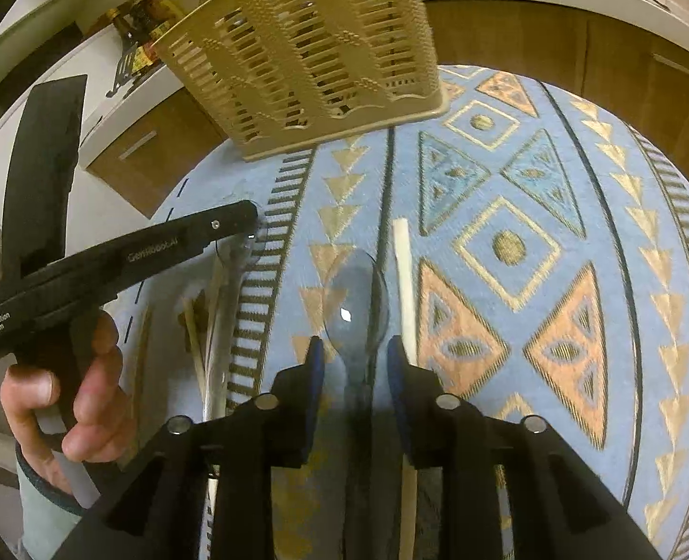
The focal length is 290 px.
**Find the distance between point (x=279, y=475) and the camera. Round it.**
Around 12 cm.

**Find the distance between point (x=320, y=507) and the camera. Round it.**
Around 11 cm.

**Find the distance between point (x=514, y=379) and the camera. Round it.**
Around 10 cm.

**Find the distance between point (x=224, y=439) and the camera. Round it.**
Around 6 cm.

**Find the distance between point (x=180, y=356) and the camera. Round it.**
Around 18 cm.

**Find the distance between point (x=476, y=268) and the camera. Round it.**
Around 13 cm.

